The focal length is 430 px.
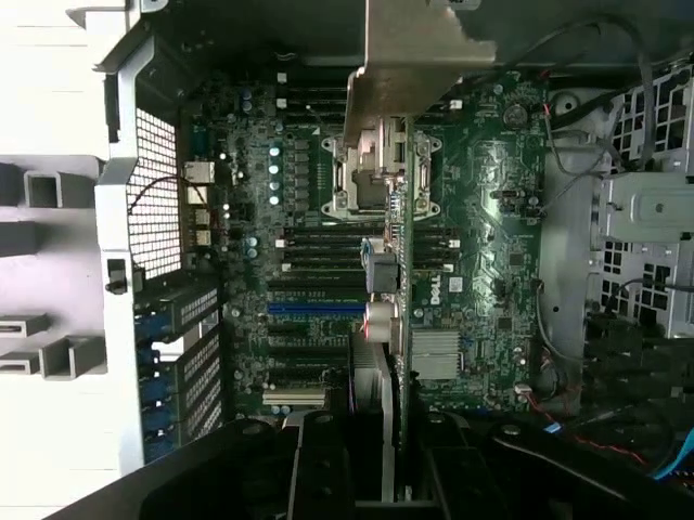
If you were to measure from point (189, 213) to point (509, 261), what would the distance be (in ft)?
0.920

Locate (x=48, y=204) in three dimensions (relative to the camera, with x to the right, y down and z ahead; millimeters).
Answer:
(-252, -52, 358)

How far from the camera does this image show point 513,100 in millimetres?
364

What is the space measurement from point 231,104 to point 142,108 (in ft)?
0.335

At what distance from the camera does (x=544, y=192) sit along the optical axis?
37.6 centimetres

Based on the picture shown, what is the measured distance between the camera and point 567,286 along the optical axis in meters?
0.399

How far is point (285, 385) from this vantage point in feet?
1.288

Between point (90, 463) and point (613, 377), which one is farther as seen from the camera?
point (90, 463)

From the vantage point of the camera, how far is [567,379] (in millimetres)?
390

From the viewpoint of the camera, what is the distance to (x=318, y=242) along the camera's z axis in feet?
1.231

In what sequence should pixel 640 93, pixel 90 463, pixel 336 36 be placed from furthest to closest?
pixel 90 463 → pixel 640 93 → pixel 336 36

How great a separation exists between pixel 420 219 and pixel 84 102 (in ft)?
1.050

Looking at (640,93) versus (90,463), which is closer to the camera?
(640,93)

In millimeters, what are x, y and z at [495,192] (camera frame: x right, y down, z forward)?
(130, -64, 372)

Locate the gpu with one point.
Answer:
(377,359)

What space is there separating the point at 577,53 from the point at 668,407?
0.909ft

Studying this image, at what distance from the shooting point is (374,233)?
1.231 feet

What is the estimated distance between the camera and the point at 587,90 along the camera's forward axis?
37.9cm
